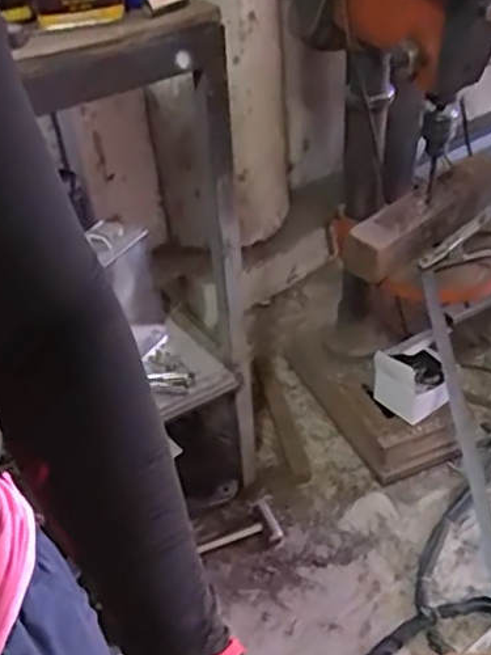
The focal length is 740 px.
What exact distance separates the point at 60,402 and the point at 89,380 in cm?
2.1

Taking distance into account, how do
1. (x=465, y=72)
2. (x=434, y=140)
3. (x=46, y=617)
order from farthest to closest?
(x=434, y=140) → (x=465, y=72) → (x=46, y=617)

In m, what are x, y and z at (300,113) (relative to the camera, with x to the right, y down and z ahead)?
(0.184, -0.683, 2.518)

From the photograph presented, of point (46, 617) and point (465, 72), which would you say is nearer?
point (46, 617)

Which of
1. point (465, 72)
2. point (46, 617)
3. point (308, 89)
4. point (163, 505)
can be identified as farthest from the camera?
point (308, 89)

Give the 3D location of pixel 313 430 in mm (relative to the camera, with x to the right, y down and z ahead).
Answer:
(178, 273, 1895)

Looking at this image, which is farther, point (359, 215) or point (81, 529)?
point (359, 215)

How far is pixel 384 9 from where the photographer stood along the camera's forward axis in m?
1.352

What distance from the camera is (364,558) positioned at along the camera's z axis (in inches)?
61.34

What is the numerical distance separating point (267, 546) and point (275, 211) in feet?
3.875

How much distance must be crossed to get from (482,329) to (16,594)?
77.79 inches

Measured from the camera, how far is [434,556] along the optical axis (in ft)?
5.092

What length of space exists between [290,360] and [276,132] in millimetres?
720

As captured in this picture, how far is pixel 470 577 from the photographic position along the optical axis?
1.500m

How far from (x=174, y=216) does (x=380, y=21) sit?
109.2 centimetres

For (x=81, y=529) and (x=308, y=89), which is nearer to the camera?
(x=81, y=529)

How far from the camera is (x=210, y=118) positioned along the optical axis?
3.687ft

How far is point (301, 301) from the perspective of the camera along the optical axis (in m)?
2.402

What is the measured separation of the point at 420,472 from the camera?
174.2 cm

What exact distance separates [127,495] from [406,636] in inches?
46.11

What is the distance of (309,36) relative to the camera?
1.633 m

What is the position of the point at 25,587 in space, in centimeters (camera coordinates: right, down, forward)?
(-14.2, 16.8, 46.2)

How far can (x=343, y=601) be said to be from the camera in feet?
4.783
